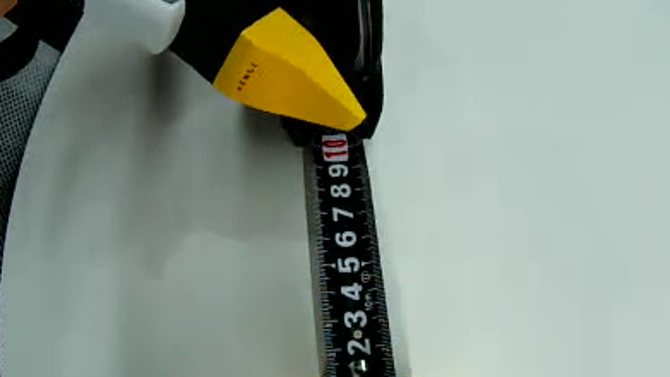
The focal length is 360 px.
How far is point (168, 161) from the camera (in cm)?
16.9
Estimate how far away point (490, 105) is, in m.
0.178
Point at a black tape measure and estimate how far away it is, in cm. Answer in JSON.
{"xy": [358, 372], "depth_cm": 10.7}
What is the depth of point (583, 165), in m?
0.166
